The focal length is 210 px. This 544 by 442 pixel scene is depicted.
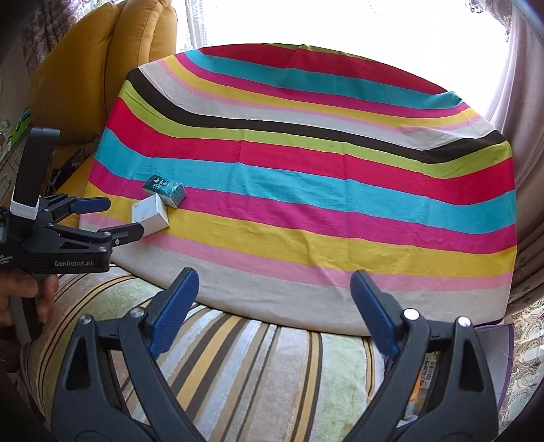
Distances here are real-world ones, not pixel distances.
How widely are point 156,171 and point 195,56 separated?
401 millimetres

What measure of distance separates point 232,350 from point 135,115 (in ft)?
1.515

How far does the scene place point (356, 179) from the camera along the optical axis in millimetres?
324

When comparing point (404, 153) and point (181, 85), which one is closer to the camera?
point (404, 153)

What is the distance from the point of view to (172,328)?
7.4 cm

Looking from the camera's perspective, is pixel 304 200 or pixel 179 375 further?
pixel 304 200

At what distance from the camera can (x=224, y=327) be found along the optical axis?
0.561 feet

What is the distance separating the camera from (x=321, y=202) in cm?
29.5

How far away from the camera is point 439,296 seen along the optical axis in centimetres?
20.3

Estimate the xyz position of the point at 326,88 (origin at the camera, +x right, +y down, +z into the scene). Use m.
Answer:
(0.141, -0.338, 0.491)

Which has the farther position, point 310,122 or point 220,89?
point 220,89

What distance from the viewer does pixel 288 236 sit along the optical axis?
0.263 meters

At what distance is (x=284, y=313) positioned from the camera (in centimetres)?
20.7

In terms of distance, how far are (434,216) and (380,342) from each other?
0.319 m

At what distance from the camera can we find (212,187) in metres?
0.312

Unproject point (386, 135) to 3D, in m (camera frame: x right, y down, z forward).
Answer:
(0.259, -0.178, 0.416)

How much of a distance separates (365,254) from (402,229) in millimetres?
81

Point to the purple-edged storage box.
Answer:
(503, 356)
